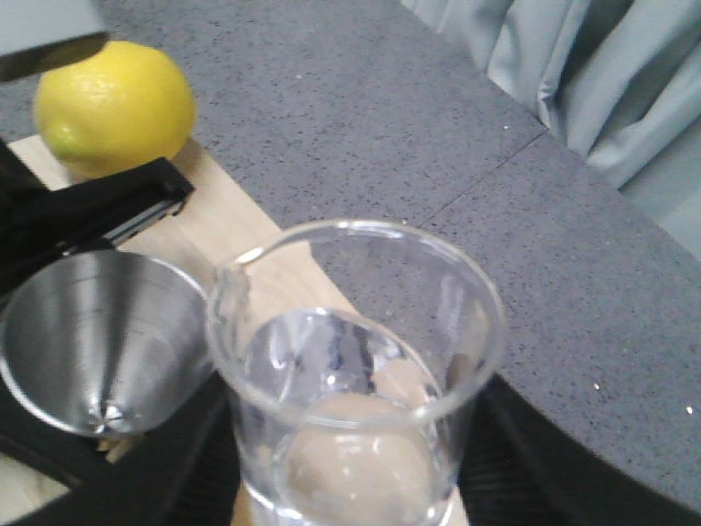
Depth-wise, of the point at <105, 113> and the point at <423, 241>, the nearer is the point at <423, 241>.
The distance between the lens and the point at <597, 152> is 50cm.
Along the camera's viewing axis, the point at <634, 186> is 51cm out.
